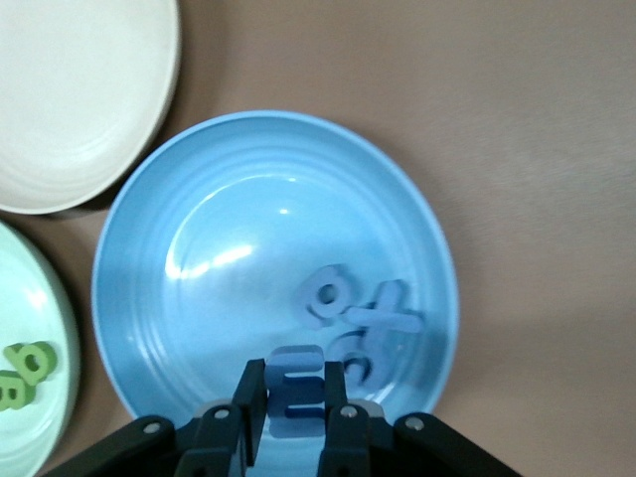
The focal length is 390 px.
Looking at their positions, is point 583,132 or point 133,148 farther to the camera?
point 133,148

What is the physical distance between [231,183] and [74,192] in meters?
0.100

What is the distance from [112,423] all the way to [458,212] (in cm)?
25.2

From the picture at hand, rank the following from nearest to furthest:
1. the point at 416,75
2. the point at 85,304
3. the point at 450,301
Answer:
the point at 450,301 < the point at 416,75 < the point at 85,304

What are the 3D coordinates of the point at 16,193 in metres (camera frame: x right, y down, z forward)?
(-0.193, -0.030, 0.242)

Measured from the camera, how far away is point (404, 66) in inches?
7.90

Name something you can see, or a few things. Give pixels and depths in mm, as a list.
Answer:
- blue letter [296,398]: 143 mm
- plate [357,322]: 197 mm

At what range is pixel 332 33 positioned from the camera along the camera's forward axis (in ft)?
0.684

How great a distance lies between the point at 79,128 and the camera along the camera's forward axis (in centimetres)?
24.2

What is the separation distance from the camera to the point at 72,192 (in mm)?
232

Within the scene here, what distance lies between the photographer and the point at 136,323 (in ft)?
0.741

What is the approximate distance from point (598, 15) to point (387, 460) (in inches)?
8.48

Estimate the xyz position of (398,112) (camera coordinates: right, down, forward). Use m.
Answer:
(0.042, -0.067, 0.202)

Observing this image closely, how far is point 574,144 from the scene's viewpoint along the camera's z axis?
18.5cm

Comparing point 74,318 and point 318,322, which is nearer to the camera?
point 318,322

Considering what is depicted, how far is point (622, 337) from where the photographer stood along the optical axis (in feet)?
0.601

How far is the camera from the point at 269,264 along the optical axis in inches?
8.54

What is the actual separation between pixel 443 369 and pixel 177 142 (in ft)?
0.575
